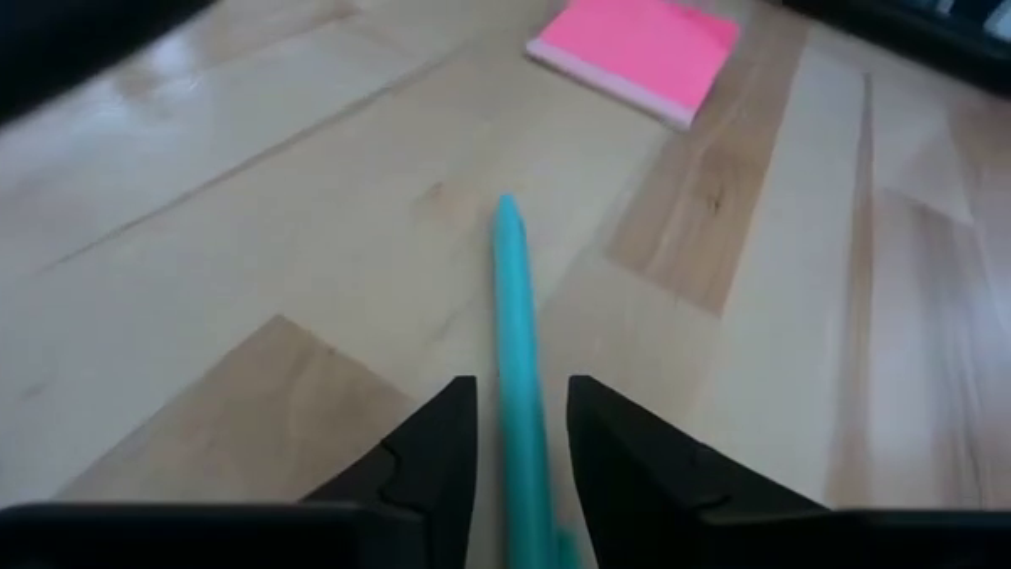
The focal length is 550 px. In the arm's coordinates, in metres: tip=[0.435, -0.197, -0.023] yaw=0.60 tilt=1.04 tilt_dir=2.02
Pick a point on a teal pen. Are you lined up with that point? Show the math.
Teal pen: pixel (524, 423)
Going straight down, the gripper lands at: (519, 415)
Error right in the picture ~ 0.001 m
Error up in the picture ~ -0.002 m
Picture right, in the arm's axes = (cos(yaw), sin(yaw)) = (cos(0.60), sin(0.60)) = (0.825, 0.565)
Picture up, in the arm's axes = (-sin(yaw), cos(yaw)) = (-0.565, 0.825)
Move = error right * picture right + error up * picture up = 0.001 * (0.825, 0.565) + (-0.002) * (-0.565, 0.825) = (0.002, -0.001) m
New position = tip + move = (0.435, -0.197) + (0.002, -0.001) = (0.437, -0.198) m
Distance to move = sqrt(0.002**2 + (-0.001)**2) = 0.002 m
Lined up (within 0.02 m)? 0.002 < 0.02, so yes
